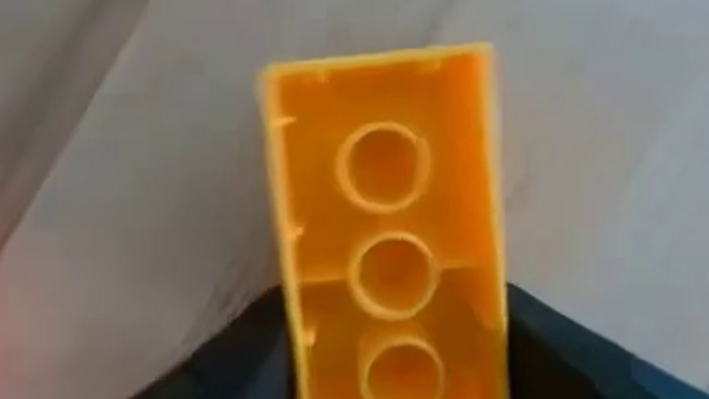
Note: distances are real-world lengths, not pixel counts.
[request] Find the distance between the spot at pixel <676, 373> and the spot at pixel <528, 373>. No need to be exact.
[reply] I get 4 cm.
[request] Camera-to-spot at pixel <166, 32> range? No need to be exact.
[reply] The spot at pixel <166, 32> sits about 10 cm away.
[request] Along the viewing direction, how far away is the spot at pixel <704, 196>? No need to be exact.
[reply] About 11 cm.
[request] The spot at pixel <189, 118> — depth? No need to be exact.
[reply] About 10 cm.
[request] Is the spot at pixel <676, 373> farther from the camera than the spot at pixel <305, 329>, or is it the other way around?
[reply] The farther one is the spot at pixel <676, 373>.
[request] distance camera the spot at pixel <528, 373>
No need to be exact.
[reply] It's roughly 8 cm from the lens.
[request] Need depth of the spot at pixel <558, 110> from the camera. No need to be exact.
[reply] Looks like 10 cm.
